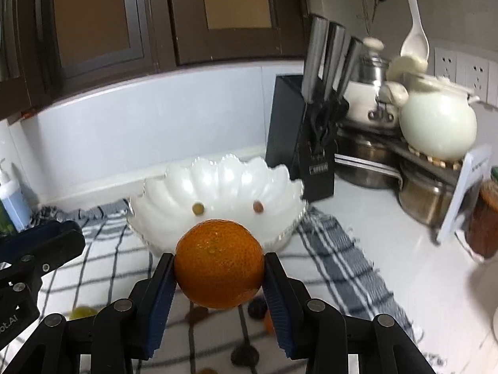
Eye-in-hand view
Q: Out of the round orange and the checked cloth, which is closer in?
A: It's the round orange.
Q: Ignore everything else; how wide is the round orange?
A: Somewhere near 4.2 cm.
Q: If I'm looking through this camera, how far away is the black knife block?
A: Somewhere near 38.0 cm.
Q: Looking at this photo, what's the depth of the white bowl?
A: 49.1 cm, roughly.
